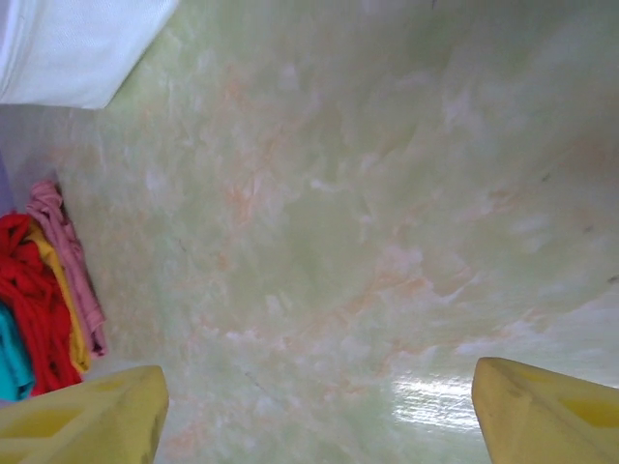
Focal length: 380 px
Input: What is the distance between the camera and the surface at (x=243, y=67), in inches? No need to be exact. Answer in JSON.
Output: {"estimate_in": 9}
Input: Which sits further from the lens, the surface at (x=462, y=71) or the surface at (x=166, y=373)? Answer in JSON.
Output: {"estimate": "surface at (x=166, y=373)"}
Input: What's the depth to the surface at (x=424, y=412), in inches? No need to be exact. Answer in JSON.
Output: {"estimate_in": 7}
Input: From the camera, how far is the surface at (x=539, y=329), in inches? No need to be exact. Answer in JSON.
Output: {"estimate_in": 6}
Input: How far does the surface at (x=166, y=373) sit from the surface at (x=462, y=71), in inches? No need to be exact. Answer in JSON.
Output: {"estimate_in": 14}
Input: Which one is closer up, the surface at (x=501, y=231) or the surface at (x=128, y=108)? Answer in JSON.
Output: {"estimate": "surface at (x=501, y=231)"}
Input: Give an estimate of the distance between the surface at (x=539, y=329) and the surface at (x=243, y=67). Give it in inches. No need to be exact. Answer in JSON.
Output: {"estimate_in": 8}
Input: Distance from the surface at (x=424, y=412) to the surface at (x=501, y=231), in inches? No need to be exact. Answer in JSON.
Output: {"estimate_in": 4}
